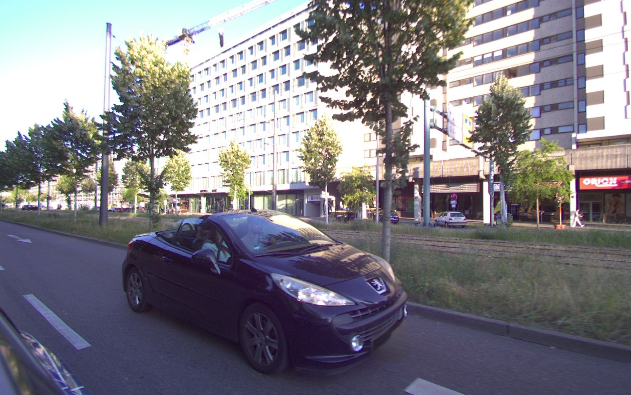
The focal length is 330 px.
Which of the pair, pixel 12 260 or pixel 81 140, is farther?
pixel 81 140

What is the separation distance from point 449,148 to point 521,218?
44.2ft

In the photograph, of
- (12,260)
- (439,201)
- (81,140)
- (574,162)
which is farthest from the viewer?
(439,201)

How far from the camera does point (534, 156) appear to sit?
26112mm

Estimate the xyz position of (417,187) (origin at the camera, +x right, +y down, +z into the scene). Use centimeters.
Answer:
(1262, -101, 3881)

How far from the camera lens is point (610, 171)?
31994mm

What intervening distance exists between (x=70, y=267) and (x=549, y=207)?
41.2 metres

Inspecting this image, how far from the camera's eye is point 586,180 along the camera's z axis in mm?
28802

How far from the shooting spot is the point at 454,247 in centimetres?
1068

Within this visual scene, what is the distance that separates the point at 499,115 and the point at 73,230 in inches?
805

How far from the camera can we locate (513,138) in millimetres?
15796

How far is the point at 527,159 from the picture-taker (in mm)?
25602

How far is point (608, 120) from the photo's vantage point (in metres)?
34.7

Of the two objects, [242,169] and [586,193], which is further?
[586,193]

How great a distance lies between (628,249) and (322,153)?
600 inches

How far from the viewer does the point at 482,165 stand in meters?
32.8

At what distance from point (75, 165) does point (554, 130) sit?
48.3 meters

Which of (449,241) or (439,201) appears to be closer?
(449,241)

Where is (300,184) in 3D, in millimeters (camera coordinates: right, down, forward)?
(-1631, -1856, 50709)

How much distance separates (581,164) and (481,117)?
19650mm

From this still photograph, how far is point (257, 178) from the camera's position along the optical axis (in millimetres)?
58321

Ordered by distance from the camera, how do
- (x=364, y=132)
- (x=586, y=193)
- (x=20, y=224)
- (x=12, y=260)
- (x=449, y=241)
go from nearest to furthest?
(x=12, y=260) < (x=449, y=241) < (x=20, y=224) < (x=586, y=193) < (x=364, y=132)

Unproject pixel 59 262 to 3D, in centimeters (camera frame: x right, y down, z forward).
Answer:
(-623, 160, 814)
